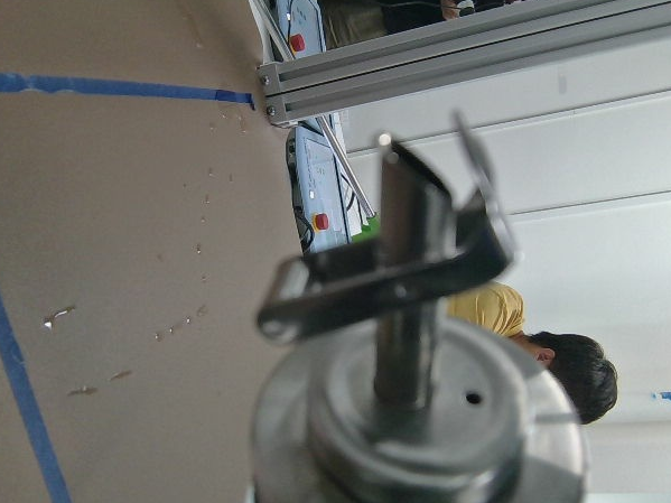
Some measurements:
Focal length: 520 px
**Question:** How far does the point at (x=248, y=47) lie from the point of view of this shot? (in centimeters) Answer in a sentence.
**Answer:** From the lens, the point at (x=248, y=47) is about 56.0 cm away.

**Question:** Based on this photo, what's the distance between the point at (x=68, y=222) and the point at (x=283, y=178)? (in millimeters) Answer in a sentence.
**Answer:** The distance of the point at (x=68, y=222) from the point at (x=283, y=178) is about 327 mm.

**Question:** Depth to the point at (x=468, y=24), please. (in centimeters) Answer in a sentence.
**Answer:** Measured from the camera, the point at (x=468, y=24) is 49.9 cm away.

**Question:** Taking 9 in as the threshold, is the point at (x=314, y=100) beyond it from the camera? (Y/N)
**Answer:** Y

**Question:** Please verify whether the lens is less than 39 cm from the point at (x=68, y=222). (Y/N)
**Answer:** Y

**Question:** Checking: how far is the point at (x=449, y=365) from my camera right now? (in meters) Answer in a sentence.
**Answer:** The camera is separated from the point at (x=449, y=365) by 0.170 m.

